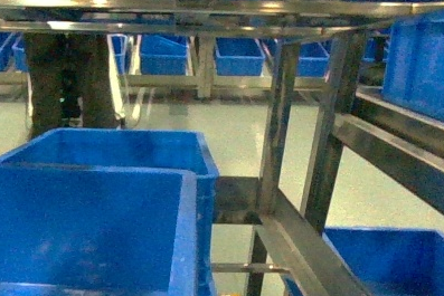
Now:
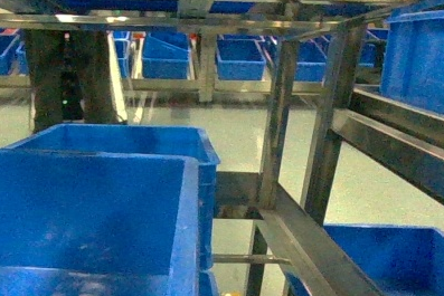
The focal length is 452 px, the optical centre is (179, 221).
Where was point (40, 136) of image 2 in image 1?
[35, 144]
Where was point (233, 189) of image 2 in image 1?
[232, 194]
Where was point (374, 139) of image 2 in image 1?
[375, 146]
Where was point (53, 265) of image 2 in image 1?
[47, 281]
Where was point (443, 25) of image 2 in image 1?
out of view
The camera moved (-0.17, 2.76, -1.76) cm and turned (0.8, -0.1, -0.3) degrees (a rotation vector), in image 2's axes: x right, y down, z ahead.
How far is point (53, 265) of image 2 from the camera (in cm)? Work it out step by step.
Match in image 1: (47, 281)
Lens distortion: small
Corrected for the turn = (47, 281) rotated by (-0.8, 0.1, 0.3) degrees = (47, 287)
Parallax in y = 287 - 265 = 22 px
Pixels from centre = 287 - 221 = 66 px
Depth = (focal length × move down - pixels from centre × move ahead) / parallax = (452 × 2.76 - 66 × (-1.76)) / 22 = (1247.52 - (-116.16)) / 22 = 1363.68 / 22 = 62.0 cm
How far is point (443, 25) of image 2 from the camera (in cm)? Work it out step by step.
Match in image 1: out of view, so can't triangulate
Depth by eye ≈ 77.4 cm
